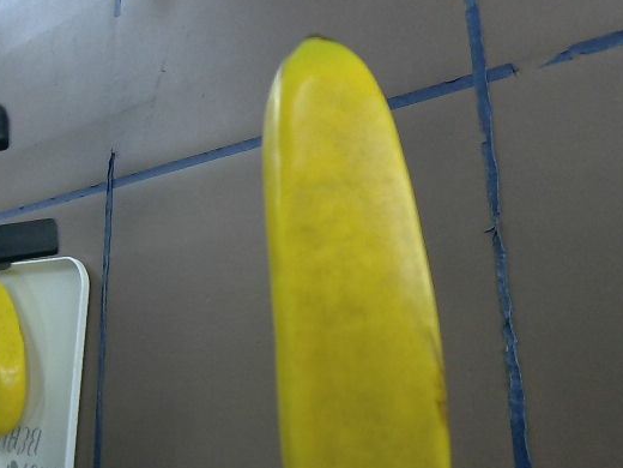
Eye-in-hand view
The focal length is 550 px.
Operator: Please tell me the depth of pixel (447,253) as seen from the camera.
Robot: approx. 0.389 m
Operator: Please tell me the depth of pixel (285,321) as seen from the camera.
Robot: approx. 0.125 m
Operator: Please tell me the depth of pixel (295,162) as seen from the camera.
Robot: approx. 0.131 m
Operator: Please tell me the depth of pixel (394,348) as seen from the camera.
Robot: approx. 0.118 m
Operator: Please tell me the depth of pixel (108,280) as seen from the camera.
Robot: approx. 0.577 m
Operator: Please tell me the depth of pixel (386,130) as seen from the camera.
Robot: approx. 0.138 m
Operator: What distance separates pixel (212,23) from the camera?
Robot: approx. 0.558 m
